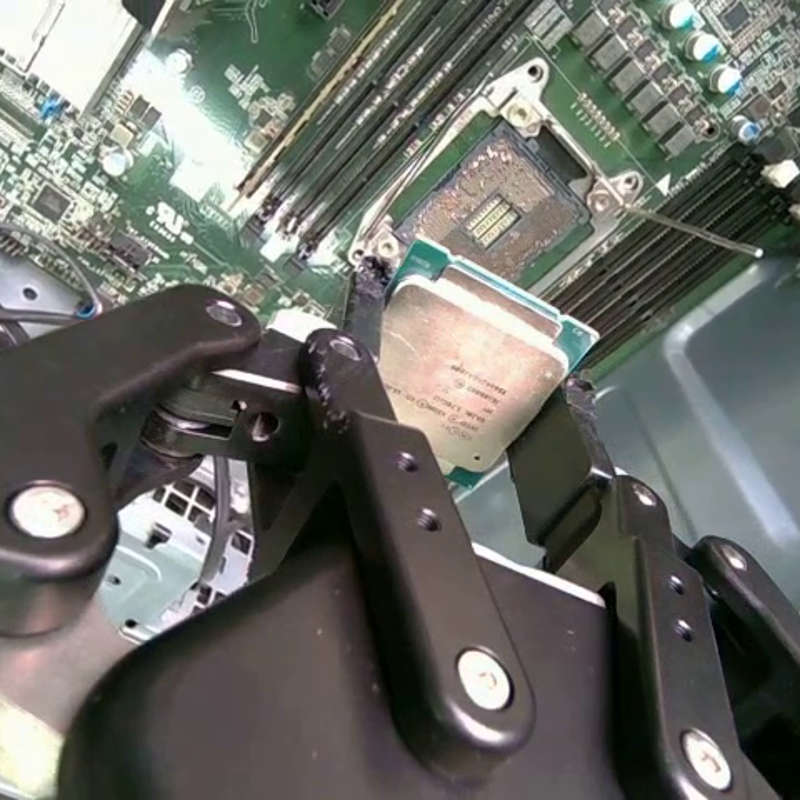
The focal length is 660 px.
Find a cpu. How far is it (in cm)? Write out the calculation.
Location: (469, 375)
Edges: (385, 301), (536, 414)
Apparent size = √((536 − 385)² + (414 − 301)²) = 189 px
Physical size ≈ 4.2 cm
Distance from the camera = focal length × physical size / apparent size = 660 × 4.2 / 189 = 14.7 cm
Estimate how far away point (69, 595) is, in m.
0.062
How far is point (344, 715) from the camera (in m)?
0.061
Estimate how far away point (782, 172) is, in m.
0.231
